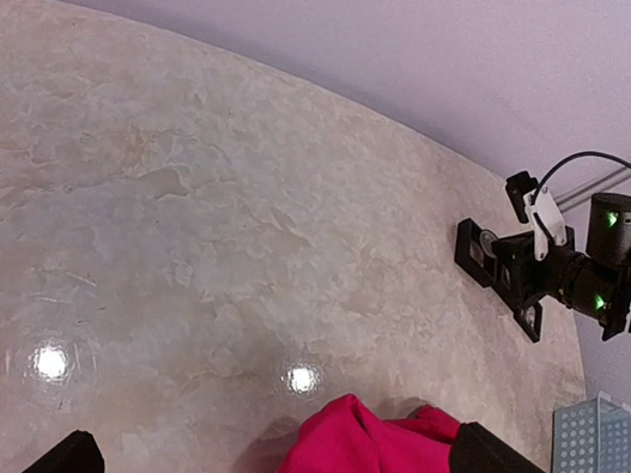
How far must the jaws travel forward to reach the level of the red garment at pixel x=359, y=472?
8.2 centimetres.
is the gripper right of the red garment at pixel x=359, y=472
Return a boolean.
False
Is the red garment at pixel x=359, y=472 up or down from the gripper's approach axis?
Down.
